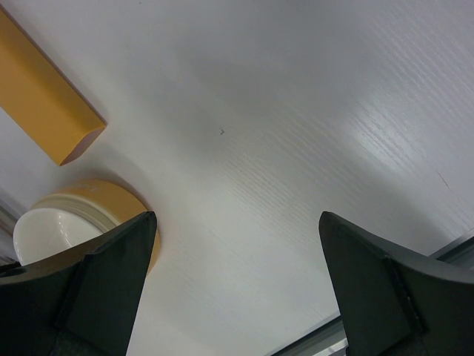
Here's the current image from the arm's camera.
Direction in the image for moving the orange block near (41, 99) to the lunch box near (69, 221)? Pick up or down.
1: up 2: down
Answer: 2
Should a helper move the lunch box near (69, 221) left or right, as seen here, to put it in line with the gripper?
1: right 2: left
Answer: 1
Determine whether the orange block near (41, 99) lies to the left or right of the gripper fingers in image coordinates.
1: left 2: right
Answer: 1
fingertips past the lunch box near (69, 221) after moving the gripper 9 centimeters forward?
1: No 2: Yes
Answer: 2
